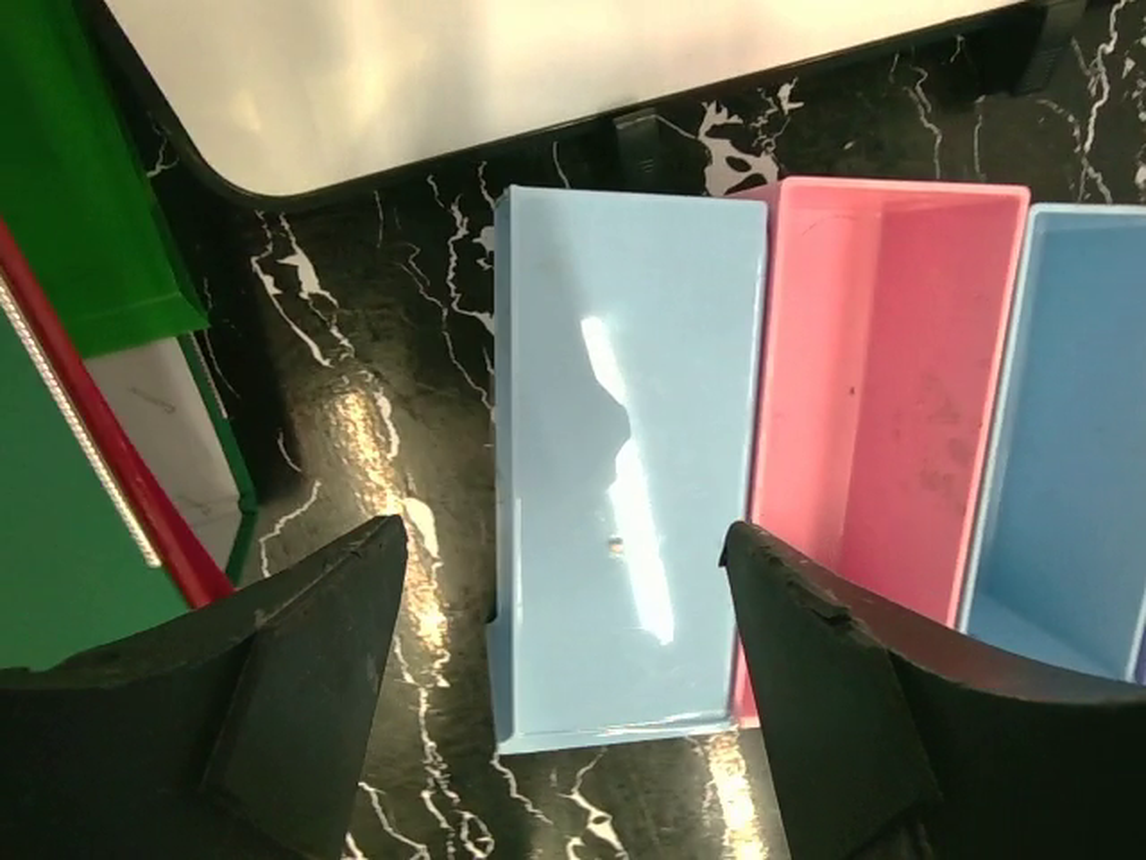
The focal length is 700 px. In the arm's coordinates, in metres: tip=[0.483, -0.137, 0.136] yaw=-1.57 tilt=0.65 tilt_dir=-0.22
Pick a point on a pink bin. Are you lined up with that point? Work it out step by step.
Pink bin: pixel (892, 273)
Going straight down, the gripper lands at: (541, 468)
Offset right in the image ≈ 0.137 m
Offset up in the image ≈ 0.054 m
Image right, in the arm's axes = (cos(yaw), sin(yaw)) = (cos(-1.57), sin(-1.57)) = (0.001, -1.000)
Image up, in the arm's axes = (-sin(yaw), cos(yaw)) = (1.000, 0.001)
Move = offset right · image right + offset up · image up = 0.137 · (0.001, -1.000) + 0.054 · (1.000, 0.001) = (0.054, -0.137) m
Goal = tip + move = (0.483, -0.137) + (0.054, -0.137) = (0.537, -0.274) m
Length of the move = √(0.054² + (-0.137)²) = 0.147 m
Lined up (within 0.02 m)? 0.147 ≥ 0.02, so no
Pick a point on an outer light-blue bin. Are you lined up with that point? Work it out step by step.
Outer light-blue bin: pixel (1057, 565)
Going straight down, the gripper lands at: (541, 468)
Offset right in the image ≈ 0.213 m
Offset up in the image ≈ -0.060 m
Image right, in the arm's axes = (cos(yaw), sin(yaw)) = (cos(-1.57), sin(-1.57)) = (0.001, -1.000)
Image up, in the arm's axes = (-sin(yaw), cos(yaw)) = (1.000, 0.001)
Move = offset right · image right + offset up · image up = 0.213 · (0.001, -1.000) + (-0.060) · (1.000, 0.001) = (-0.060, -0.213) m
Goal = tip + move = (0.483, -0.137) + (-0.060, -0.213) = (0.423, -0.350) m
Length of the move = √((-0.060)² + (-0.213)²) = 0.221 m
Lined up (within 0.02 m)? 0.221 ≥ 0.02, so no
